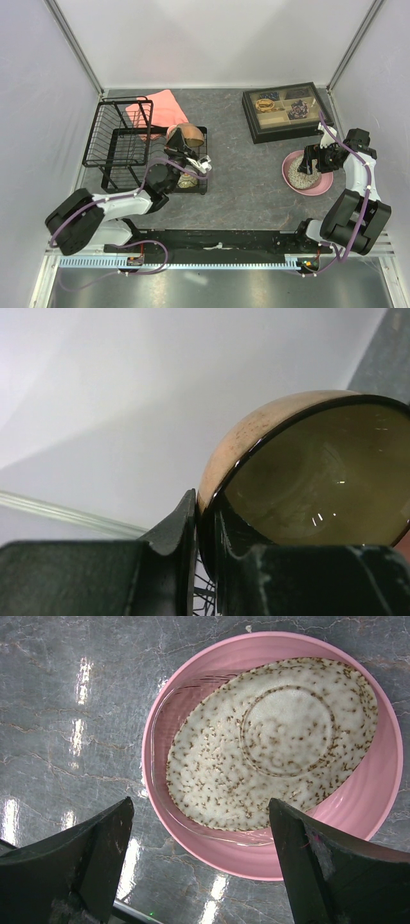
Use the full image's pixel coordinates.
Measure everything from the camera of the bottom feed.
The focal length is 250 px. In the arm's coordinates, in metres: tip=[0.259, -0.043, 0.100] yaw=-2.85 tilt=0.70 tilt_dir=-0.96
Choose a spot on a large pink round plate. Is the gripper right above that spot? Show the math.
Large pink round plate: pixel (384, 788)
Where the gripper would land: (221, 778)
Offset right in the picture ≈ 0.122 m
Offset up in the picture ≈ 0.000 m
Picture right, in the arm's axes = (cos(yaw), sin(yaw)) = (cos(-2.85), sin(-2.85)) = (-0.958, -0.287)
Picture up, in the arm's axes = (-sin(yaw), cos(yaw)) = (0.287, -0.958)
Move = offset right · picture right + offset up · picture up = 0.122 · (-0.958, -0.287) + 0.000 · (0.287, -0.958) = (-0.117, -0.035) m
Goal = tip + move = (0.259, -0.043) + (-0.117, -0.035) = (0.142, -0.078) m
Length of the move = √((-0.117)² + (-0.035)²) = 0.122 m
Lined up (within 0.02 m)? 0.122 ≥ 0.02, so no
